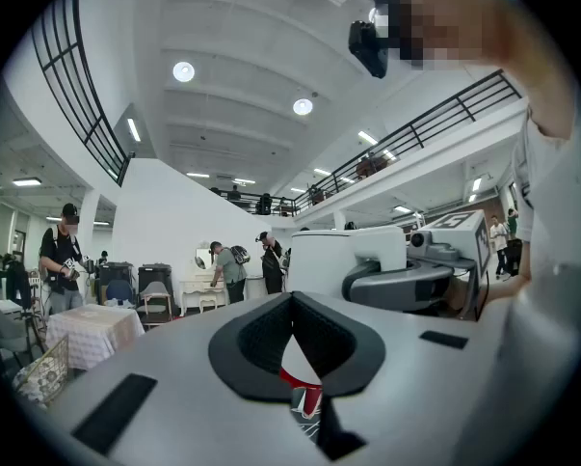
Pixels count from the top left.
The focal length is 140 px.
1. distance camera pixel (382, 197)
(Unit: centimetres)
Approx. 330.3 centimetres.
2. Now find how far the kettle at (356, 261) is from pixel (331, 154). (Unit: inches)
Approx. 226.7 inches.
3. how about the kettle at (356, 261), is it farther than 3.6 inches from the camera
Yes.
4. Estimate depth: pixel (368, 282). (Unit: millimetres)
Approx. 99 millimetres.
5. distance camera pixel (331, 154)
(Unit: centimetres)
Approx. 488.5 centimetres.
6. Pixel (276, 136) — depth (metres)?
Approx. 4.185 metres.
